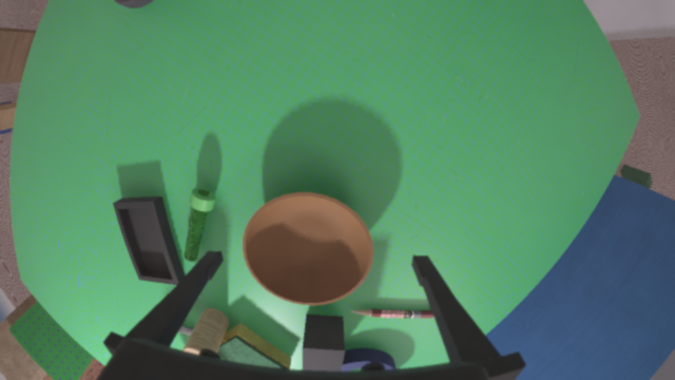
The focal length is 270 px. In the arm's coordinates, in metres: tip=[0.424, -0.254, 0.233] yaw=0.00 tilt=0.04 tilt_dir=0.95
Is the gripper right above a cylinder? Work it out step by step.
Cylinder: at (208, 331)
Going straight down, the gripper lands at: (324, 175)
Error right in the image: about -0.138 m
Error up in the image: about -0.173 m
Image right, in the arm's axes = (cos(yaw), sin(yaw)) = (cos(0.00), sin(0.00)) = (1.000, 0.000)
Image up, in the arm's axes = (-sin(yaw), cos(yaw)) = (0.000, 1.000)
Move = error right * image right + error up * image up = -0.138 * (1.000, 0.000) + (-0.173) * (0.000, 1.000) = (-0.138, -0.173) m
Goal = tip + move = (0.424, -0.254) + (-0.138, -0.173) = (0.286, -0.427) m
Length of the move = sqrt((-0.138)^2 + (-0.173)^2) = 0.221 m
Lined up (within 0.02 m)? 0.221 >= 0.02, so no
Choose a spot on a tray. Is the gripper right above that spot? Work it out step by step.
Tray: at (148, 241)
Going straight down, the gripper lands at: (324, 175)
Error right in the image: about -0.214 m
Error up in the image: about -0.077 m
Image right, in the arm's axes = (cos(yaw), sin(yaw)) = (cos(0.00), sin(0.00)) = (1.000, 0.000)
Image up, in the arm's axes = (-sin(yaw), cos(yaw)) = (0.000, 1.000)
Move = error right * image right + error up * image up = -0.214 * (1.000, 0.000) + (-0.077) * (0.000, 1.000) = (-0.214, -0.077) m
Goal = tip + move = (0.424, -0.254) + (-0.214, -0.077) = (0.210, -0.331) m
Length of the move = sqrt((-0.214)^2 + (-0.077)^2) = 0.227 m
Lined up (within 0.02 m)? 0.227 >= 0.02, so no
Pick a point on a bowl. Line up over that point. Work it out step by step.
Bowl: at (307, 248)
Going straight down, the gripper lands at: (324, 175)
Error right in the image: about -0.018 m
Error up in the image: about -0.073 m
Image right, in the arm's axes = (cos(yaw), sin(yaw)) = (cos(0.00), sin(0.00)) = (1.000, 0.000)
Image up, in the arm's axes = (-sin(yaw), cos(yaw)) = (0.000, 1.000)
Move = error right * image right + error up * image up = -0.018 * (1.000, 0.000) + (-0.073) * (0.000, 1.000) = (-0.018, -0.073) m
Goal = tip + move = (0.424, -0.254) + (-0.018, -0.073) = (0.406, -0.327) m
Length of the move = sqrt((-0.018)^2 + (-0.073)^2) = 0.075 m
Lined up before moving (within 0.02 m)? 0.075 >= 0.02, so no
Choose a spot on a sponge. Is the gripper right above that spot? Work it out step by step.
Sponge: at (251, 349)
Going straight down, the gripper lands at: (324, 175)
Error right in the image: about -0.094 m
Error up in the image: about -0.213 m
Image right, in the arm's axes = (cos(yaw), sin(yaw)) = (cos(0.00), sin(0.00)) = (1.000, 0.000)
Image up, in the arm's axes = (-sin(yaw), cos(yaw)) = (0.000, 1.000)
Move = error right * image right + error up * image up = -0.094 * (1.000, 0.000) + (-0.213) * (0.000, 1.000) = (-0.094, -0.213) m
Goal = tip + move = (0.424, -0.254) + (-0.094, -0.213) = (0.330, -0.467) m
Length of the move = sqrt((-0.094)^2 + (-0.213)^2) = 0.233 m
Lined up (within 0.02 m)? 0.233 >= 0.02, so no
